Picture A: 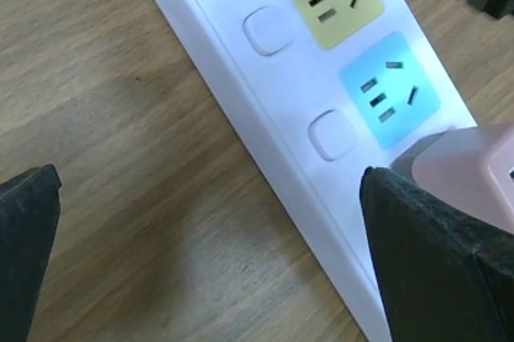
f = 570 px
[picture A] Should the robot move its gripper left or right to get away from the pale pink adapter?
left

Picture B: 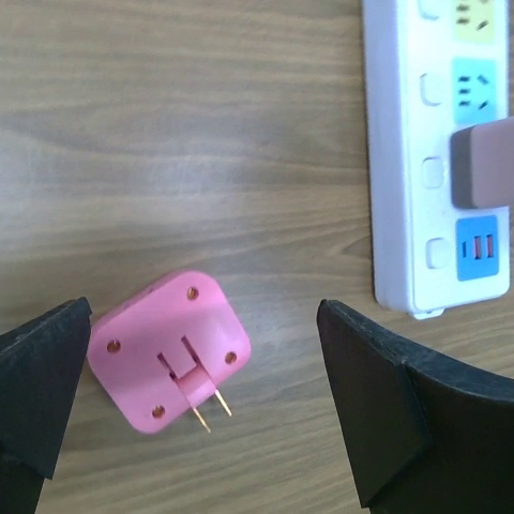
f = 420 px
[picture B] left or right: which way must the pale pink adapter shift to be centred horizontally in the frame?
right

